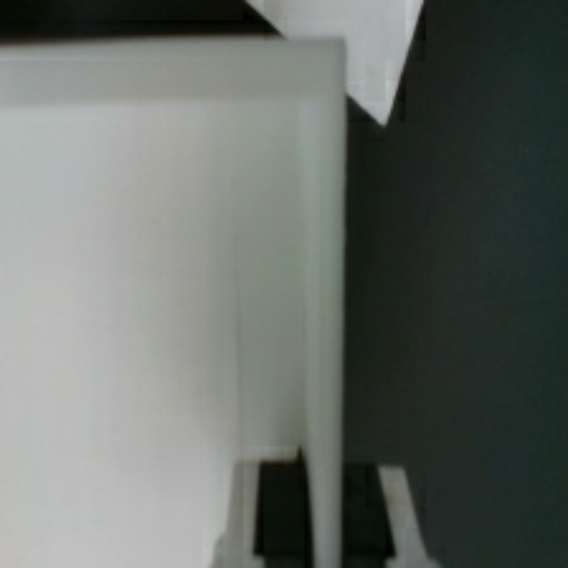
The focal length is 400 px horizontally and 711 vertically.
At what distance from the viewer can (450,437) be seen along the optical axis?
0.198 metres

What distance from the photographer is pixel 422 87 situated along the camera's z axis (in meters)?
0.172

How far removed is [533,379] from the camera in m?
0.195

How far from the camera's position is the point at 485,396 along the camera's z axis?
0.196 meters

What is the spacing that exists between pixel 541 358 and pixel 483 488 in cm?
4.5

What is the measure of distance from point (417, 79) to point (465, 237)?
0.152ft

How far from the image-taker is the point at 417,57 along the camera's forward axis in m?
0.170

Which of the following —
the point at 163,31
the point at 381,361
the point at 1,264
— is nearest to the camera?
the point at 1,264

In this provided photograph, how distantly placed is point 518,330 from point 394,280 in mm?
63

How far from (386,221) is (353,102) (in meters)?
0.033

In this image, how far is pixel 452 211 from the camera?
18.1 cm

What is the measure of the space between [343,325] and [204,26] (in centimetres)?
9.5

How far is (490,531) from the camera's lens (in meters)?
0.206

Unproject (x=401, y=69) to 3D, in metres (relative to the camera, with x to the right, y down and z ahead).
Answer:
(0.048, -0.050, 0.170)

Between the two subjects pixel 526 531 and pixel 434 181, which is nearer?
pixel 434 181

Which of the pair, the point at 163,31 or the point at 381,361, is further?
the point at 381,361

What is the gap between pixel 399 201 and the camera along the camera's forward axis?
0.587 ft

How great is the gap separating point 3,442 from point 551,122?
0.739 feet

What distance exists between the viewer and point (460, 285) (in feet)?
0.611

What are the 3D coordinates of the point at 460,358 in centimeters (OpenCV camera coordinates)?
(8.2, 2.1, 19.2)

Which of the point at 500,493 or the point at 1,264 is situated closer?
the point at 1,264

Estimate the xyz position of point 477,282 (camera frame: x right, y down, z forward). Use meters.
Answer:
(0.088, 0.001, 0.187)

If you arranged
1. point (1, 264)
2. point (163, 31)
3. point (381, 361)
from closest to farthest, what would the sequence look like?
point (1, 264)
point (163, 31)
point (381, 361)
